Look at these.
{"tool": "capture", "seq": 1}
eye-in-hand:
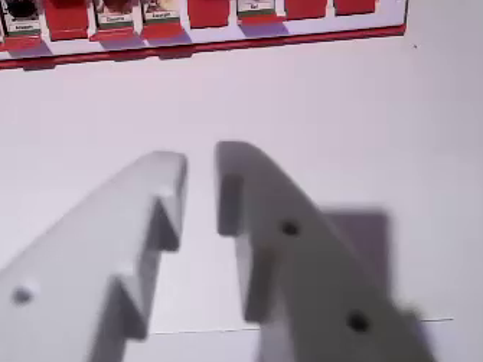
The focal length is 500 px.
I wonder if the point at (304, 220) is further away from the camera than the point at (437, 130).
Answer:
No.
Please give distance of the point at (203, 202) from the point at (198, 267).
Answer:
3.8 cm.
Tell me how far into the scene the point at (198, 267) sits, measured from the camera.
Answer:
29.8 cm.
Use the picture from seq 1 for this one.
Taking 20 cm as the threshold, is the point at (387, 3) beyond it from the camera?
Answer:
Yes.
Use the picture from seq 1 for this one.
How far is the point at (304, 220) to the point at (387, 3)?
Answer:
28.8 cm.
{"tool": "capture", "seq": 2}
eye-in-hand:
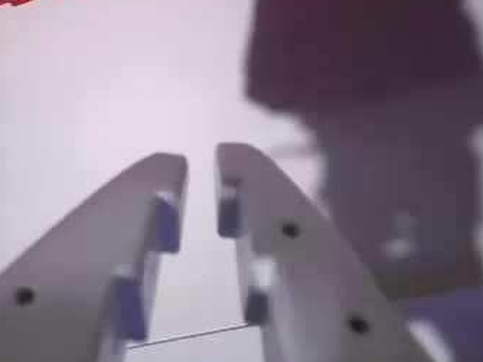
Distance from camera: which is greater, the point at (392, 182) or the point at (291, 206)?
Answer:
The point at (392, 182).
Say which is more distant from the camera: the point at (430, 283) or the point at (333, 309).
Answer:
The point at (430, 283).
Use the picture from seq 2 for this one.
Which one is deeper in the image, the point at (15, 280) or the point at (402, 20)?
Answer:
The point at (402, 20).
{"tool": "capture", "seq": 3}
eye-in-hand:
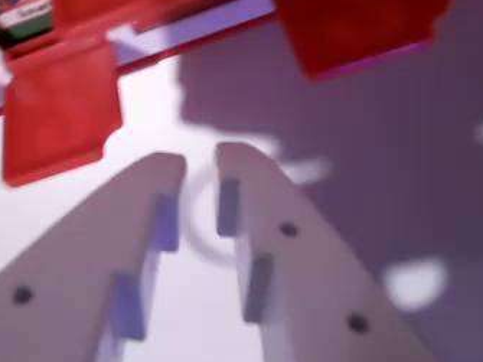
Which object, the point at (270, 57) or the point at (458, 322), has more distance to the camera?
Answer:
The point at (458, 322).
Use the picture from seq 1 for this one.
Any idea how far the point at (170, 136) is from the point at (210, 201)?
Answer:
4.8 cm.
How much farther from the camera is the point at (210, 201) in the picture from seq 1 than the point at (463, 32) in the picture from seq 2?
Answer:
10.0 cm.
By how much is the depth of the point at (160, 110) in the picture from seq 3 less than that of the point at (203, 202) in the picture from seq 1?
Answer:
17.4 cm.
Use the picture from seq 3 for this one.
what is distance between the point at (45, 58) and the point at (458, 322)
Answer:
13.9 cm.
